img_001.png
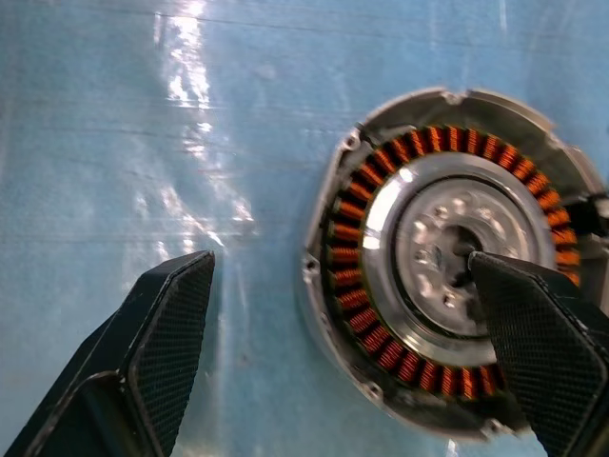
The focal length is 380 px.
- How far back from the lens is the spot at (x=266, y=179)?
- Somewhere near 12.4 centimetres.
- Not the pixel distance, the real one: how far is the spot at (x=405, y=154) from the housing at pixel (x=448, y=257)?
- My estimate is 3.2 centimetres.
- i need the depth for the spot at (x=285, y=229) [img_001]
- 12.3 centimetres or so.
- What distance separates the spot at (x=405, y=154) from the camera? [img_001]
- About 10.8 centimetres from the camera.
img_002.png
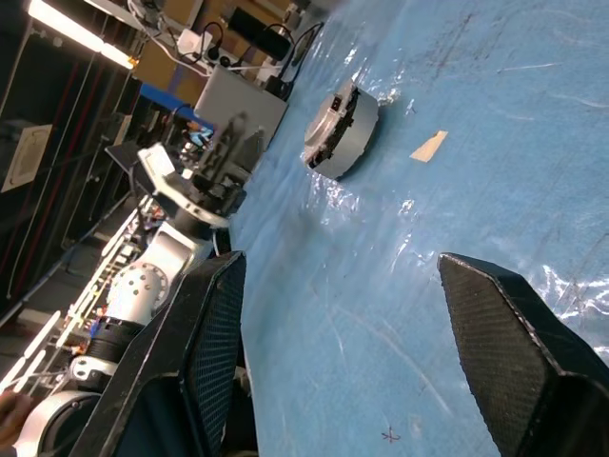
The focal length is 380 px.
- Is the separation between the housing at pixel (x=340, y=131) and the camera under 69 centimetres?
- Yes
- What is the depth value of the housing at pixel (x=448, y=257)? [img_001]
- It's roughly 10.7 centimetres from the lens.
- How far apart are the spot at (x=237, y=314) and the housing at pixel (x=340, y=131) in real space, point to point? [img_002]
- About 27.4 centimetres.
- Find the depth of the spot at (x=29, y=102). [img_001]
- About 11.4 centimetres from the camera.
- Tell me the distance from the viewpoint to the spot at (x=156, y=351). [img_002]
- 6.5 centimetres.
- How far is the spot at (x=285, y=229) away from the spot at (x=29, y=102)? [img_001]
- Around 8.8 centimetres.
